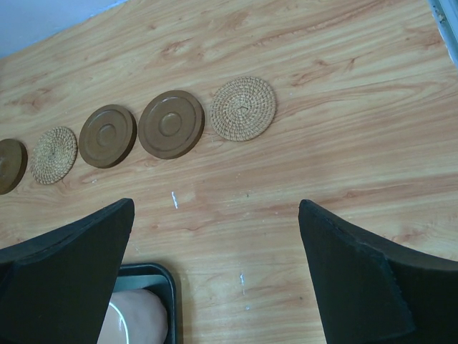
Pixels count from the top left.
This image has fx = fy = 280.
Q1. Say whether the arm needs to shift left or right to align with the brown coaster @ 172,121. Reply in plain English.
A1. The lateral correction needed for the brown coaster @ 172,121 is to the left.

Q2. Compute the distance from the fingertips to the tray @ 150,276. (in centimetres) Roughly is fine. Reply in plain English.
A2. Right now, the tray @ 150,276 is 28cm from the gripper tips.

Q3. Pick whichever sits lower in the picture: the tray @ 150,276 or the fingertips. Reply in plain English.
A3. The tray @ 150,276 is lower in the picture.

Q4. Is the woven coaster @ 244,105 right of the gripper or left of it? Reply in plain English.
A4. In this image, the woven coaster @ 244,105 sits on the gripper's right.

